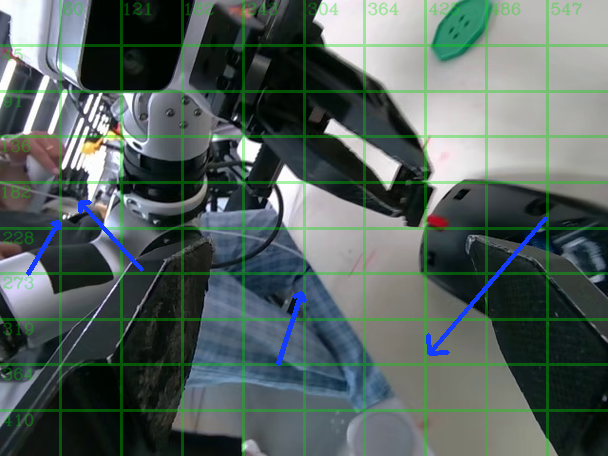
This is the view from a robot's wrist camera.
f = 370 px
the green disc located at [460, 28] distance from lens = 26.0 cm.
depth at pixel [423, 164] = 11.7 cm.
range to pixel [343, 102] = 12.6 cm.
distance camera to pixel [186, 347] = 8.0 cm.
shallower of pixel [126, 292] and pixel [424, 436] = Pixel [126, 292].
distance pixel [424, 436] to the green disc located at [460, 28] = 25.7 cm.
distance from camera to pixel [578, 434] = 6.2 cm.
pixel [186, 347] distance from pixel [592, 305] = 7.7 cm.
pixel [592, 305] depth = 6.3 cm.
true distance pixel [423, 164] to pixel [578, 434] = 7.7 cm.
